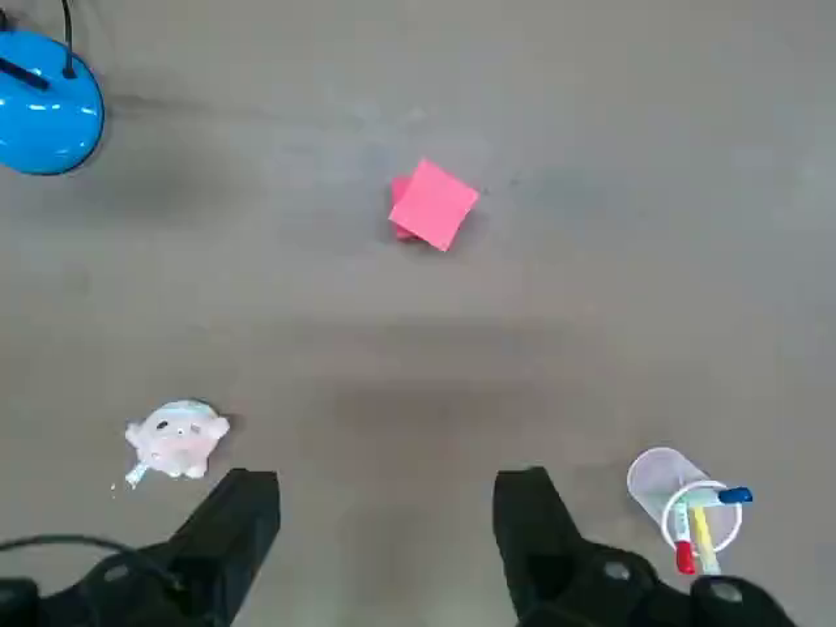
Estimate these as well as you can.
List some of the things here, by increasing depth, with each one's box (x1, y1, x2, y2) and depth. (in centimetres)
1. pink sticky note pad: [389, 159, 479, 251], 45.0 cm
2. pink sticky note pad: [391, 175, 414, 240], 50.6 cm
3. pink plush toy: [125, 400, 230, 487], 55.4 cm
4. marker pen: [683, 486, 754, 508], 57.2 cm
5. marker pen: [671, 500, 696, 575], 58.4 cm
6. clear plastic cup: [627, 447, 742, 553], 61.4 cm

